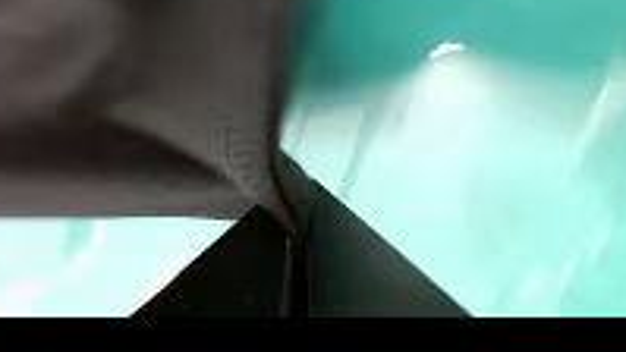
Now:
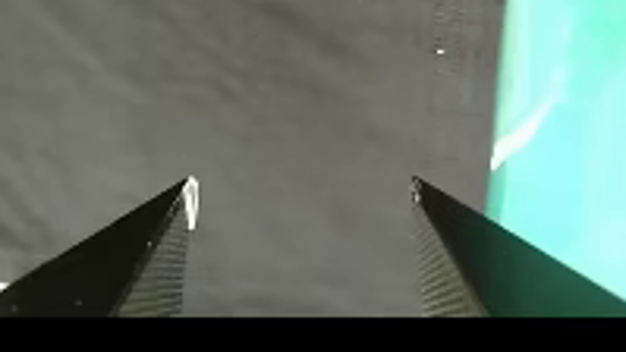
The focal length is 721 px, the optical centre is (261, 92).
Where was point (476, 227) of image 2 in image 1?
on the gripper
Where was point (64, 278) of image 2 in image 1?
on the gripper
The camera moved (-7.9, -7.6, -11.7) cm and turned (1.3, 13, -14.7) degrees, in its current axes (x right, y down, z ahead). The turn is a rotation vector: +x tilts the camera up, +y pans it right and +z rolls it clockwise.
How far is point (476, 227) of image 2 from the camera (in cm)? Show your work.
Match in image 1: it moves with the camera, so can't triangulate
Depth by eye ~ 14.1 cm
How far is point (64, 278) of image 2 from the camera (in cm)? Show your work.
Match in image 1: it moves with the camera, so can't triangulate
Depth by eye ~ 11.4 cm
